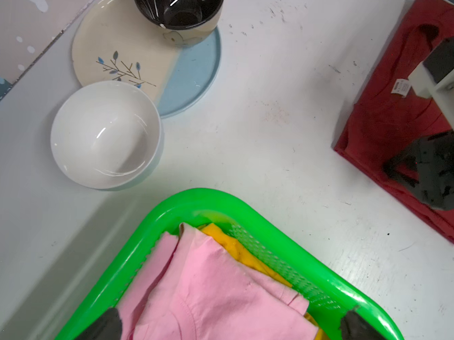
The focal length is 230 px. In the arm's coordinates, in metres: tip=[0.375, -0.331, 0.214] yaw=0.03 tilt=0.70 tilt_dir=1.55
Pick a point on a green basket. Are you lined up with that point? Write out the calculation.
Green basket: at (250, 223)
Spot straight below the gripper: (229, 276)
Gap right in the image ≈ 0.019 m
Gap up in the image ≈ 0.046 m
Image right, in the arm's axes = (cos(yaw), sin(yaw)) = (cos(0.03), sin(0.03)) = (1.000, 0.030)
Image up, in the arm's axes = (-sin(yaw), cos(yaw)) = (-0.030, 1.000)
Move = gap right × image right + gap up × image up = 0.019 × (1.000, 0.030) + 0.046 × (-0.030, 1.000) = (0.018, 0.047) m
Goal = tip + move = (0.375, -0.331) + (0.018, 0.047) = (0.393, -0.284) m
Length of the move = √(0.018² + 0.047²) = 0.050 m
Lined up (within 0.02 m)? 0.050 ≥ 0.02, so no
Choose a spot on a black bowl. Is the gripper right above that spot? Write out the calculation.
Black bowl: at (180, 8)
Spot straight below the gripper: (229, 276)
Gap right in the image ≈ -0.063 m
Gap up in the image ≈ 0.321 m
Image right, in the arm's axes = (cos(yaw), sin(yaw)) = (cos(0.03), sin(0.03)) = (1.000, 0.030)
Image up, in the arm's axes = (-sin(yaw), cos(yaw)) = (-0.030, 1.000)
Move = gap right × image right + gap up × image up = -0.063 × (1.000, 0.030) + 0.321 × (-0.030, 1.000) = (-0.073, 0.319) m
Goal = tip + move = (0.375, -0.331) + (-0.073, 0.319) = (0.302, -0.012) m
Length of the move = √((-0.073)² + 0.319²) = 0.327 m
Lined up (within 0.02 m)? 0.327 ≥ 0.02, so no
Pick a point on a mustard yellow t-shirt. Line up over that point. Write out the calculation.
Mustard yellow t-shirt: at (229, 245)
Spot straight below the gripper: (229, 276)
Gap right in the image ≈ 0.001 m
Gap up in the image ≈ 0.029 m
Image right, in the arm's axes = (cos(yaw), sin(yaw)) = (cos(0.03), sin(0.03)) = (1.000, 0.030)
Image up, in the arm's axes = (-sin(yaw), cos(yaw)) = (-0.030, 1.000)
Move = gap right × image right + gap up × image up = 0.001 × (1.000, 0.030) + 0.029 × (-0.030, 1.000) = (0.000, 0.029) m
Goal = tip + move = (0.375, -0.331) + (0.000, 0.029) = (0.375, -0.302) m
Length of the move = √(0.000² + 0.029²) = 0.029 m
Lined up already (within 0.02 m)? 0.029 ≥ 0.02, so no
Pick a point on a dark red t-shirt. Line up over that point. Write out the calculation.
Dark red t-shirt: at (387, 114)
Spot straight below the gripper: (229, 276)
Gap right in the image ≈ 0.228 m
Gap up in the image ≈ 0.198 m
Image right, in the arm's axes = (cos(yaw), sin(yaw)) = (cos(0.03), sin(0.03)) = (1.000, 0.030)
Image up, in the arm's axes = (-sin(yaw), cos(yaw)) = (-0.030, 1.000)
Move = gap right × image right + gap up × image up = 0.228 × (1.000, 0.030) + 0.198 × (-0.030, 1.000) = (0.222, 0.205) m
Goal = tip + move = (0.375, -0.331) + (0.222, 0.205) = (0.597, -0.126) m
Length of the move = √(0.222² + 0.205²) = 0.302 m
Lined up already (within 0.02 m)? 0.302 ≥ 0.02, so no
